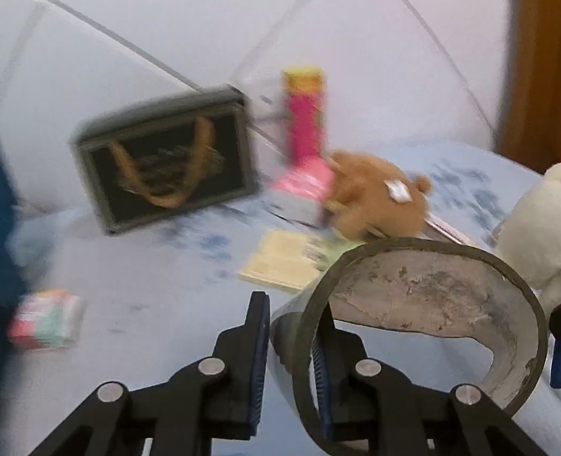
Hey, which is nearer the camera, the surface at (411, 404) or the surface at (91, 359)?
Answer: The surface at (411, 404).
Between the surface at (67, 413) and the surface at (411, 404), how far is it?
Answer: ~37.3 centimetres.
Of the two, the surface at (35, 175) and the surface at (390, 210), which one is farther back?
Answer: The surface at (35, 175).
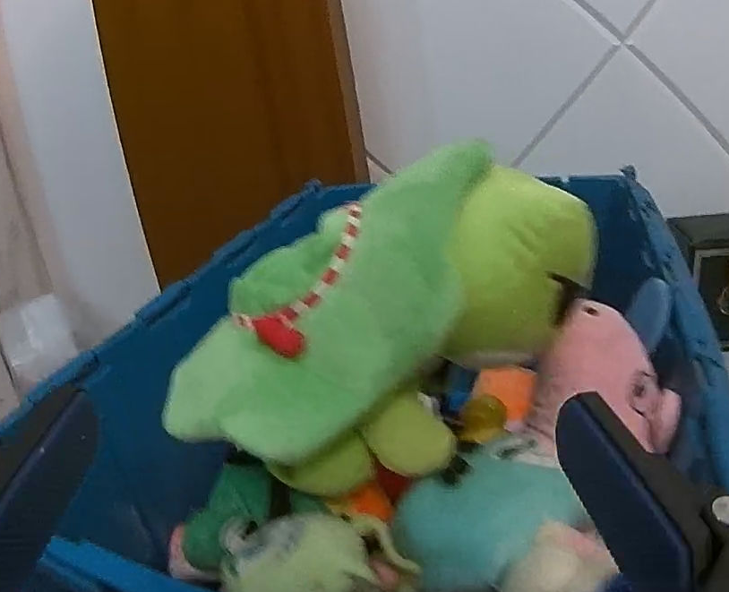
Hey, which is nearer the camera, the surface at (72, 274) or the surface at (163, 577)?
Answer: The surface at (163, 577).
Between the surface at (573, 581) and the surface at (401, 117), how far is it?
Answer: ~79.2 centimetres.
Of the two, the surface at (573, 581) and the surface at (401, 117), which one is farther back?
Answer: The surface at (401, 117).
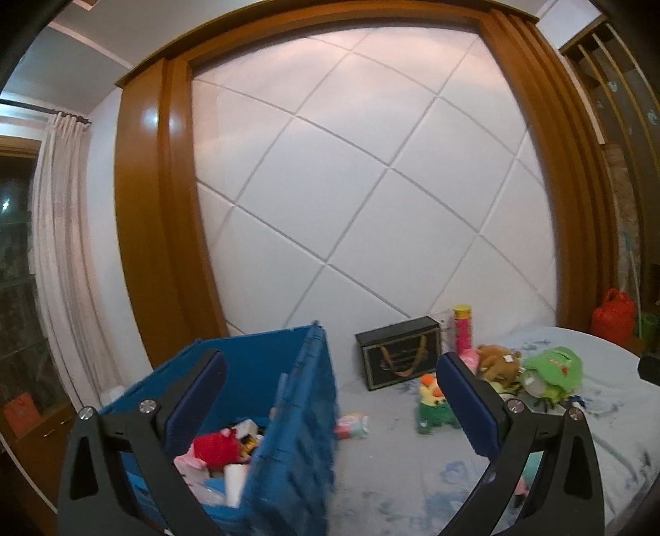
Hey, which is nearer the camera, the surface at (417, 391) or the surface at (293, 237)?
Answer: The surface at (417, 391).
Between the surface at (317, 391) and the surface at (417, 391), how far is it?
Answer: ~44.9 centimetres.
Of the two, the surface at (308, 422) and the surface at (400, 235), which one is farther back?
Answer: The surface at (400, 235).
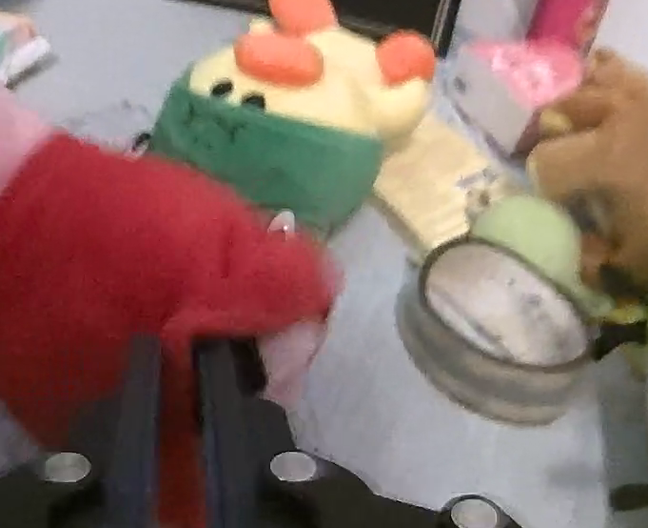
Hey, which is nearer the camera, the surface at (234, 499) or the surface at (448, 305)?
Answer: The surface at (234, 499).
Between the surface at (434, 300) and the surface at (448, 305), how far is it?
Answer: ~0.9 centimetres.
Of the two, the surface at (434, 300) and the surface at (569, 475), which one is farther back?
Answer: The surface at (434, 300).
